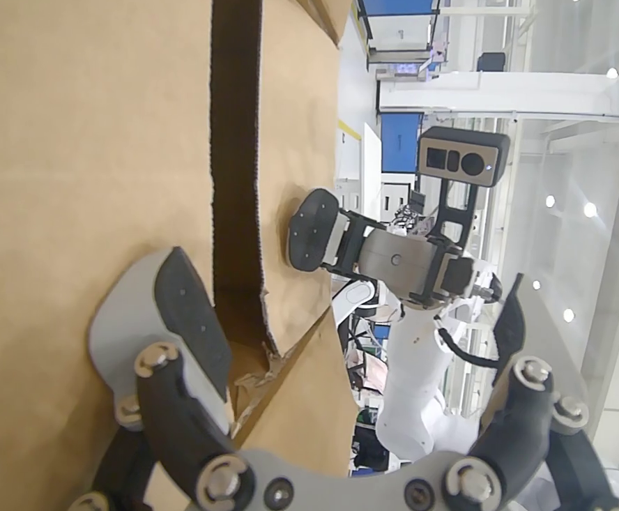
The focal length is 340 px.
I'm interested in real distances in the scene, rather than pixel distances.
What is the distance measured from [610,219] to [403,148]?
3.465 metres

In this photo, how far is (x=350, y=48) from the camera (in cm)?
403.2

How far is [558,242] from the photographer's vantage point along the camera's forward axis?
5370mm

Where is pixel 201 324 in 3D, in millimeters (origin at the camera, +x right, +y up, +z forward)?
(-33, -21, 107)

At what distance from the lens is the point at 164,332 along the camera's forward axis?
0.091 meters

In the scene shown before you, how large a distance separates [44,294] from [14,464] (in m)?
0.037

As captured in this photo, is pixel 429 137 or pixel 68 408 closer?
pixel 68 408

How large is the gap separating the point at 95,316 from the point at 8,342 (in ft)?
0.061

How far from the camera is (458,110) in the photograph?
5017 mm

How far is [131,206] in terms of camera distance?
0.332 ft

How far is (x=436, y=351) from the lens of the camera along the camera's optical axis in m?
0.372

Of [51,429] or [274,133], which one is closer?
[51,429]

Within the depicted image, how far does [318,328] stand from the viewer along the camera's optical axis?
27.5cm

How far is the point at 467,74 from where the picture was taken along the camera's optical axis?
484.4cm

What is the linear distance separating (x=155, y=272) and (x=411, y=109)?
6262 mm

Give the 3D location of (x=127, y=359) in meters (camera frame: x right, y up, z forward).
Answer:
(-0.047, -0.027, 0.089)

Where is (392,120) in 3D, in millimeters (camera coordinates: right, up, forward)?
(1488, 2451, 5911)

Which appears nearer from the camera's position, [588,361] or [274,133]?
[274,133]

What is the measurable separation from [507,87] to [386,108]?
1919 mm

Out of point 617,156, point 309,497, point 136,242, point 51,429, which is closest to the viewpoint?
point 309,497

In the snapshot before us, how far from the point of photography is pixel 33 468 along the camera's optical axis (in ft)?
0.255

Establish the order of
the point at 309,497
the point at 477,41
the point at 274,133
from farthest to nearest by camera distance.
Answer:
the point at 477,41
the point at 274,133
the point at 309,497

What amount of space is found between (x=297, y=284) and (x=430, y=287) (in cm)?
9.6
